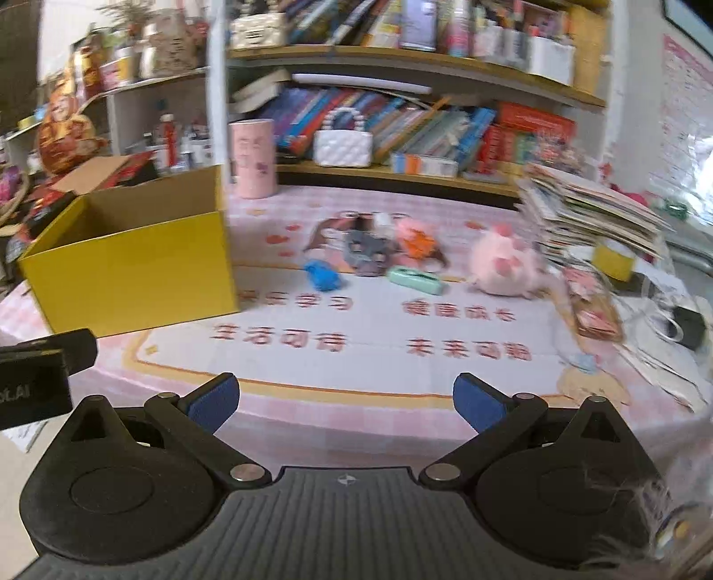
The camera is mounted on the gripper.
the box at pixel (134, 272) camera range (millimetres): 289
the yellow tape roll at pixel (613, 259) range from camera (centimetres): 43.3
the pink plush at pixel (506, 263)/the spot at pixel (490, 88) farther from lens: spot at pixel (490, 88)
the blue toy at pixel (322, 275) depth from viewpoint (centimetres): 39.6
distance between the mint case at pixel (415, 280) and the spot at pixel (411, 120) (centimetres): 52.1
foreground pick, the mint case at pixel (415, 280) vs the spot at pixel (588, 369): spot at pixel (588, 369)
